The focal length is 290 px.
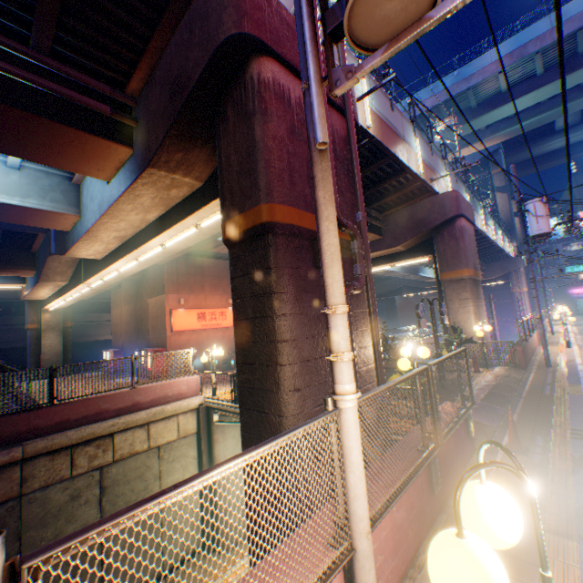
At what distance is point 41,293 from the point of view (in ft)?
71.9

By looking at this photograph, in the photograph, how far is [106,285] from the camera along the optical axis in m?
17.7

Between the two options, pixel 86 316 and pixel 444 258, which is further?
pixel 86 316

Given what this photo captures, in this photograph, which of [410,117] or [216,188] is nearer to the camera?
[216,188]

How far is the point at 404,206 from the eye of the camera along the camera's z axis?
16.8m

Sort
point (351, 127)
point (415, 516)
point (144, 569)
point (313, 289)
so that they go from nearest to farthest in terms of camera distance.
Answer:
point (415, 516)
point (313, 289)
point (351, 127)
point (144, 569)

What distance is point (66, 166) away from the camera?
7.90 m

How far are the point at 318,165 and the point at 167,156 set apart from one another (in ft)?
17.4

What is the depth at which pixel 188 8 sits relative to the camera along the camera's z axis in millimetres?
5672

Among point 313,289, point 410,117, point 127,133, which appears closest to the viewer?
point 313,289

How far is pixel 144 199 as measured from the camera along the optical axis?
8.44 meters

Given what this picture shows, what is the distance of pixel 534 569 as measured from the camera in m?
3.37

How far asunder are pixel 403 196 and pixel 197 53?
13.5 m

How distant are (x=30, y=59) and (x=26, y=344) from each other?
127 feet

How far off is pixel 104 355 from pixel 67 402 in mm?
20860

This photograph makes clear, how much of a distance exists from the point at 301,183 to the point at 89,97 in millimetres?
5759

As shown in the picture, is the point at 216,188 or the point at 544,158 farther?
the point at 544,158

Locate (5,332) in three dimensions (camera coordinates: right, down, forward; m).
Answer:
(-31.90, 4.53, 32.56)

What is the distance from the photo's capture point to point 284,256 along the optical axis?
16.3 feet

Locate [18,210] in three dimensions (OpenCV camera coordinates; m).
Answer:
(-9.56, -2.82, 10.21)

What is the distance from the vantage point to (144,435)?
11141mm

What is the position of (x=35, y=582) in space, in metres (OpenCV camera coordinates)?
(-0.97, 1.11, 1.11)

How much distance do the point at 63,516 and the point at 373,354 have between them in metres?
11.0
